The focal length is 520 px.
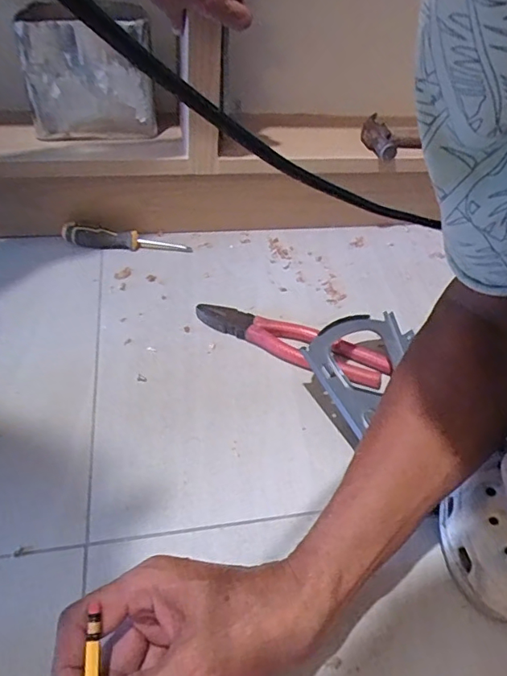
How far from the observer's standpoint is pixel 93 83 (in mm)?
628

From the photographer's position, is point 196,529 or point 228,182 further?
point 228,182

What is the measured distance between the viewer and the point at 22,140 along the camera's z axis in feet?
2.15

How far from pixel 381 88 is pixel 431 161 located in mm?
731

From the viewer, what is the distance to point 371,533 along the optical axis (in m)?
0.32

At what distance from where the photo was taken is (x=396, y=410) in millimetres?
354

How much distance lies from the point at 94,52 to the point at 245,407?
45.3 centimetres

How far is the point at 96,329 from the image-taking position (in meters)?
0.58

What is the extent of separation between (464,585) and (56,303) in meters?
0.50

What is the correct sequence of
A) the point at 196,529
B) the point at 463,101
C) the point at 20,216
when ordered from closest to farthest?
1. the point at 463,101
2. the point at 196,529
3. the point at 20,216

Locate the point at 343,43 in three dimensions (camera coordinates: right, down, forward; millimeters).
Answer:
(134, -440, 772)

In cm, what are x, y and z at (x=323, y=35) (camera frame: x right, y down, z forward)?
(10.0, -42.9, 73.0)

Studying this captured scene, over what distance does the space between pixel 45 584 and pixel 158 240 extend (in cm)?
46.6

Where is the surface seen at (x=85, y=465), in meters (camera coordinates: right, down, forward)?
(-0.146, 0.111, 0.451)

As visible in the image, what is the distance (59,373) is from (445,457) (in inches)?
14.99

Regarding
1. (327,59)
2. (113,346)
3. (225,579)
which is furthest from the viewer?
(327,59)

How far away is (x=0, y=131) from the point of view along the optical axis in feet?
2.20

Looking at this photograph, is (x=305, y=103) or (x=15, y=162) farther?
(x=305, y=103)

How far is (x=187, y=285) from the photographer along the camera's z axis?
65.6 cm

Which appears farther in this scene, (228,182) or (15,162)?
(228,182)

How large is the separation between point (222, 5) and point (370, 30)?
1.239ft

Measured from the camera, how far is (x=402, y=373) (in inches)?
14.69

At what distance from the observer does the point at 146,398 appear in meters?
0.51
